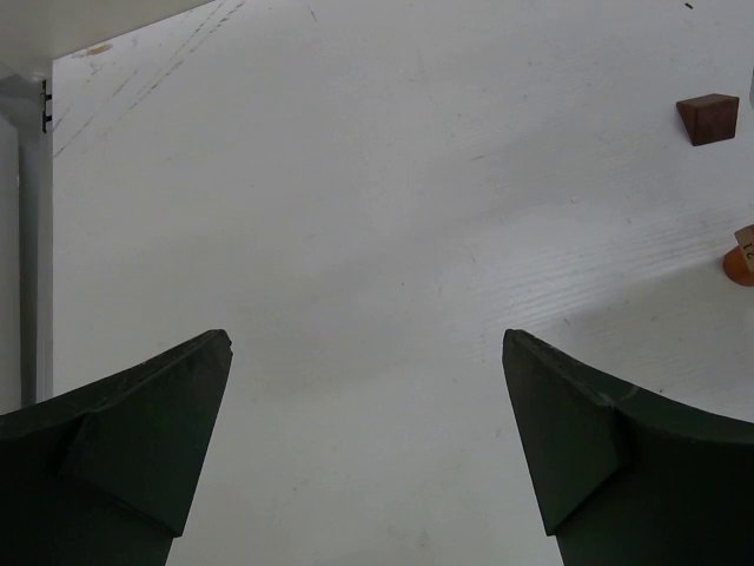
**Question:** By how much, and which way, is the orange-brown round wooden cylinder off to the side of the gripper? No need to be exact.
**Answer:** 24 cm right

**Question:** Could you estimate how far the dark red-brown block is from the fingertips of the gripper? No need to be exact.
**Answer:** ~34 cm

